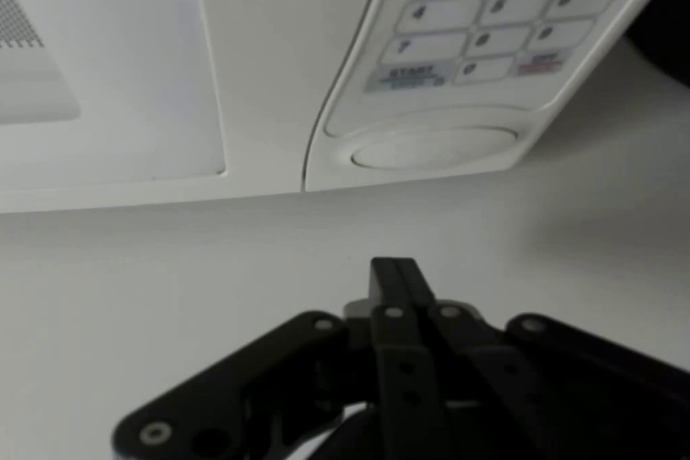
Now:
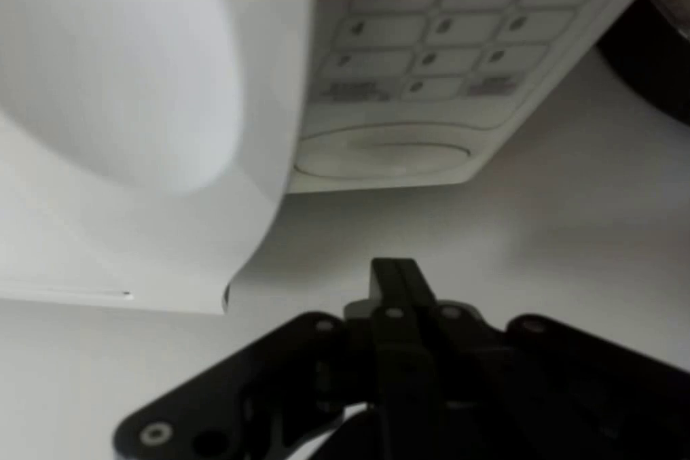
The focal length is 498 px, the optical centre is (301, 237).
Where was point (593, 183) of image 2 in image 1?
[635, 163]
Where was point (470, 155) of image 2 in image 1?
[517, 138]
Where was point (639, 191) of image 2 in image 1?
[681, 169]
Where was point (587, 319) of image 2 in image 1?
[642, 295]
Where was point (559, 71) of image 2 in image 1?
[604, 45]
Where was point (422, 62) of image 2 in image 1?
[476, 43]
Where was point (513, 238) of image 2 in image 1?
[560, 220]
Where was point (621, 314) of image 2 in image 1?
[676, 289]
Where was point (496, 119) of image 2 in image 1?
[542, 98]
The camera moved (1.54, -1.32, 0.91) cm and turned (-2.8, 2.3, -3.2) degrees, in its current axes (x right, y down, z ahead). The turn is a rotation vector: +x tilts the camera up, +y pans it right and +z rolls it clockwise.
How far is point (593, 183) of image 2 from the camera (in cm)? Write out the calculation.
Same point in image 1: (635, 163)
Lens distortion: small
With the camera's turn undone = (635, 163) rotated by (2.8, -2.3, 3.2) degrees = (613, 158)
Shift in y = 158 - 183 = -25 px
Pixels from centre = 158 - 237 = -79 px
Depth = (focal length * move down - pixels from centre * move ahead) / shift = (498 * (-1.32) - (-79) * 0.91) / (-25) = (-657.36 - (-71.89)) / (-25) = -585.47 / (-25) = 23.4 cm
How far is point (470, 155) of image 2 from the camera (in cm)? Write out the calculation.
Same point in image 1: (517, 138)
Lens distortion: small
With the camera's turn undone = (517, 138) rotated by (2.8, -2.3, 3.2) degrees = (502, 126)
Shift in x = 502 - 470 = 32 px
Pixels from centre = 502 - 301 = 201 px
Depth = (focal length * move right - pixels from centre * move ahead) / shift = (498 * 1.54 - 201 * 0.91) / 32 = (766.92 - 182.91) / 32 = 584.01 / 32 = 18.3 cm
